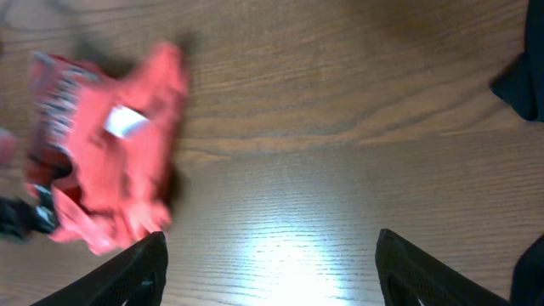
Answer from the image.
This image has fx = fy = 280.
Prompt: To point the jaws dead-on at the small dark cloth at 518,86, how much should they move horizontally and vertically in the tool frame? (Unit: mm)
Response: right: 213, up: 25

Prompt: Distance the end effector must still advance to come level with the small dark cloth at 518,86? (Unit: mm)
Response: 166

